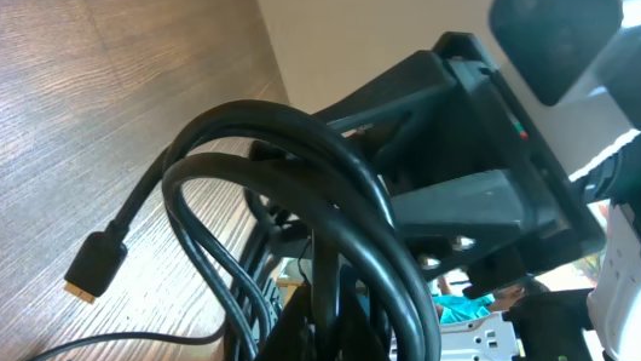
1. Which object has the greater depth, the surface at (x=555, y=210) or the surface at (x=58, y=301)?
the surface at (x=58, y=301)
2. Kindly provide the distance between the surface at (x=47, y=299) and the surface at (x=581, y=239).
about 13.9 inches
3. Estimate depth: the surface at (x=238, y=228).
about 23.6 inches
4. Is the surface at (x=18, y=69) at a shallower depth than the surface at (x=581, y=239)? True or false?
false
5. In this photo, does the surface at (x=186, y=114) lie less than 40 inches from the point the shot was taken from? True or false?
true
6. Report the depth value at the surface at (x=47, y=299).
about 12.1 inches
